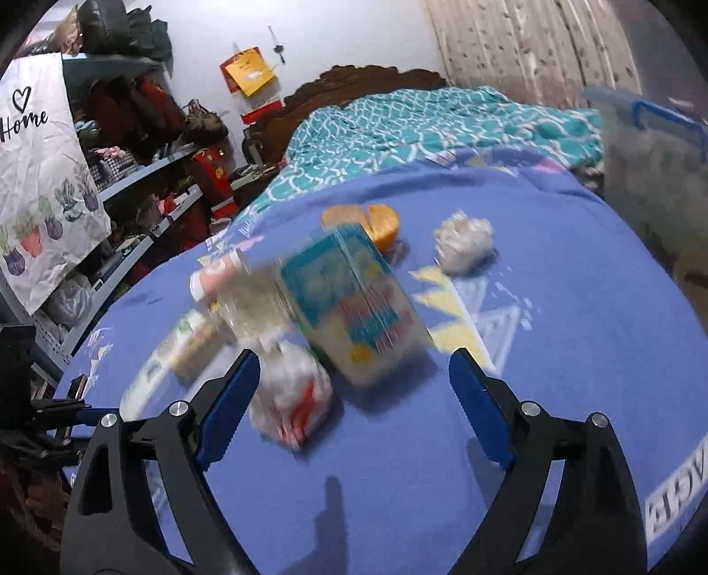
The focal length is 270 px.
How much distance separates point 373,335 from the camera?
0.16m

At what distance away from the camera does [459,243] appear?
23.9 centimetres

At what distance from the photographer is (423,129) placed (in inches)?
40.87

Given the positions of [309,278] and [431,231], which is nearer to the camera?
[309,278]

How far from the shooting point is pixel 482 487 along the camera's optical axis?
106mm

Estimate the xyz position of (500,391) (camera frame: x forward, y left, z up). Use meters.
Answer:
(0.076, -0.048, -0.035)

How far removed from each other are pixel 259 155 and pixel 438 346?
91.52 inches

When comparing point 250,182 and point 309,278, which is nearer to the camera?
point 309,278

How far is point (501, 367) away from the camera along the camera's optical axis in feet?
0.53

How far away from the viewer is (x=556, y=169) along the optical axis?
35.0cm

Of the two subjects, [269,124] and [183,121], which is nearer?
[183,121]

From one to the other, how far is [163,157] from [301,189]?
4.745 feet

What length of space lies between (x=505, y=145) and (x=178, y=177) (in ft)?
7.03

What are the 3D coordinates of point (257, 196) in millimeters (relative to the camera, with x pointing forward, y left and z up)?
(1889, 725, 665)

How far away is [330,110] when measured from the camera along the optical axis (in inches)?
71.08

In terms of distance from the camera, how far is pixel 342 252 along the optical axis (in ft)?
0.51

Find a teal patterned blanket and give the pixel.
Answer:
[421,119]

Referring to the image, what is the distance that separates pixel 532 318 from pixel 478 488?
0.14 m
